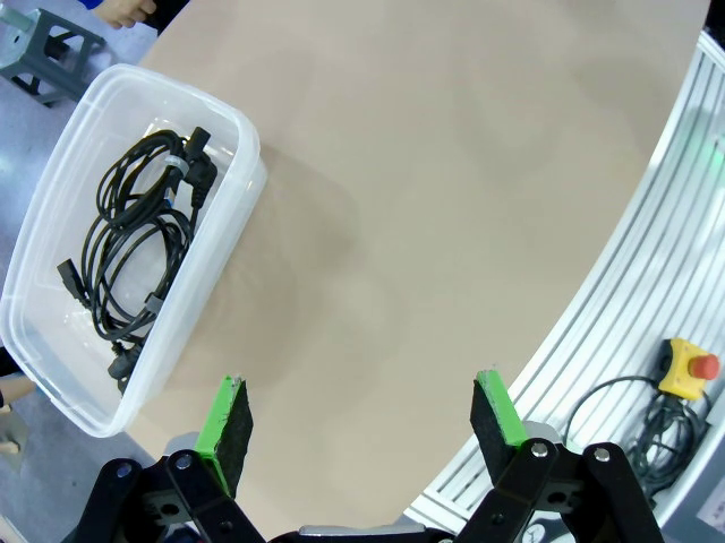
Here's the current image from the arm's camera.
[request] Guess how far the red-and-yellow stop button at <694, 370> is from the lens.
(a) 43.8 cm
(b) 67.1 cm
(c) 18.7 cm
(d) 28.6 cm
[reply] (a)
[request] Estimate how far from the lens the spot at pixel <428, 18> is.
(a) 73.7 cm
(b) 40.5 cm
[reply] (b)
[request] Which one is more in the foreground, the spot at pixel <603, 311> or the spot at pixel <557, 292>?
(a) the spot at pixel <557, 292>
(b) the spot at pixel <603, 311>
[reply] (a)
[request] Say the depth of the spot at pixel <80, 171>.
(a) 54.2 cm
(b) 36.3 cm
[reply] (b)
